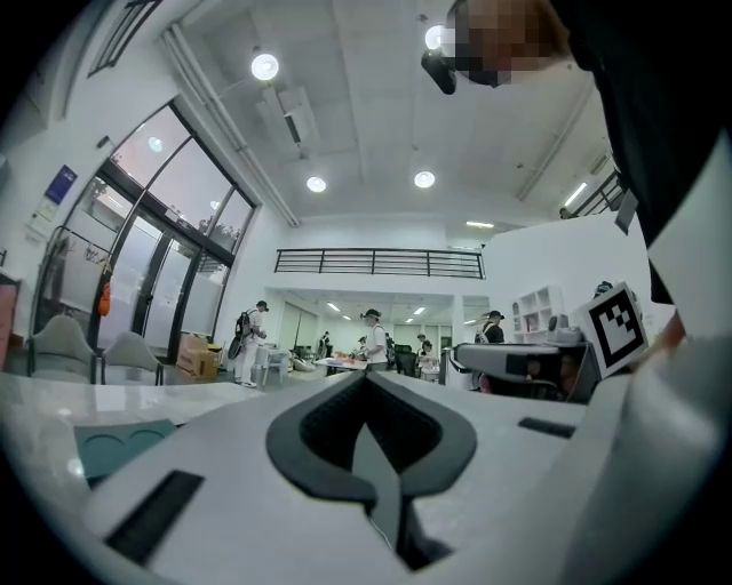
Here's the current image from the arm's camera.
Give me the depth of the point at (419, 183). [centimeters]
392.8 cm

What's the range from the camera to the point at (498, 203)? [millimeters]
4724 mm

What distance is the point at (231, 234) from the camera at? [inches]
147.9 in

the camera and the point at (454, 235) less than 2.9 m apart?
no

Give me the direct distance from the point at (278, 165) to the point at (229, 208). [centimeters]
202.0 cm

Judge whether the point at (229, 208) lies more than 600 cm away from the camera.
no

